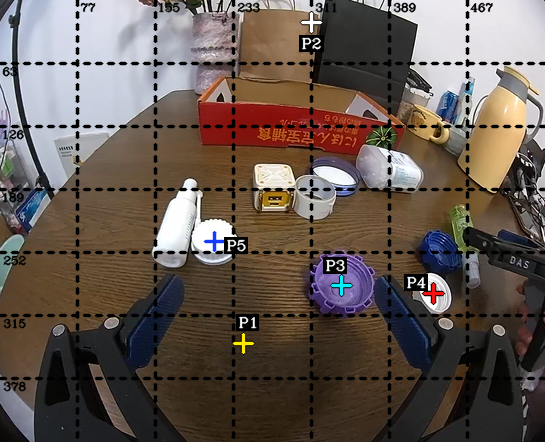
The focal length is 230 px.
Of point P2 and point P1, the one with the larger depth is point P2.
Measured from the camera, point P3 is 6.6 inches away.
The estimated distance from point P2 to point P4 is 25.3 inches.
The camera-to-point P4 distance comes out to 6.1 inches.
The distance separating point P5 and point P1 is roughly 3.3 inches.
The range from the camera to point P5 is 7.0 inches.
